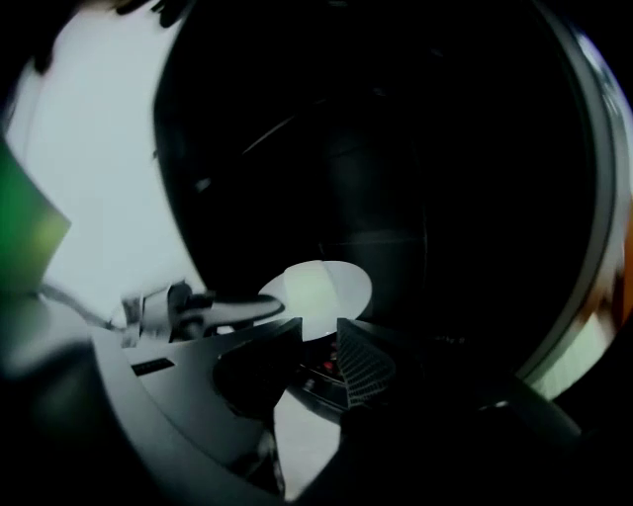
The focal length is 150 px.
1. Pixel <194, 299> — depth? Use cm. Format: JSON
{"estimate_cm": 11.5}
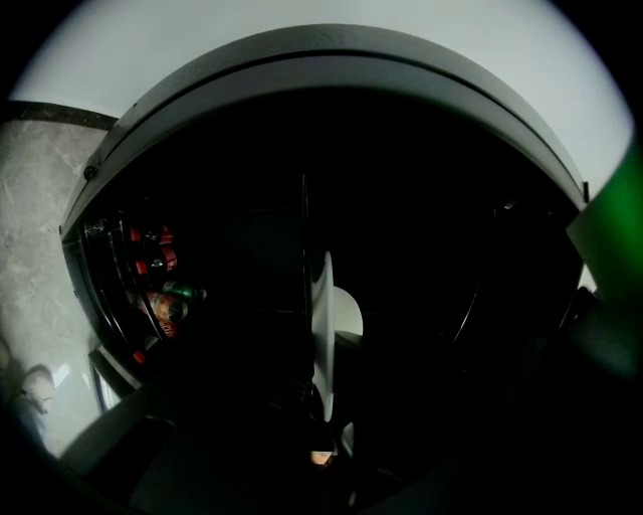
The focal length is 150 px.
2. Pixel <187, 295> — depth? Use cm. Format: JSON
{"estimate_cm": 26.4}
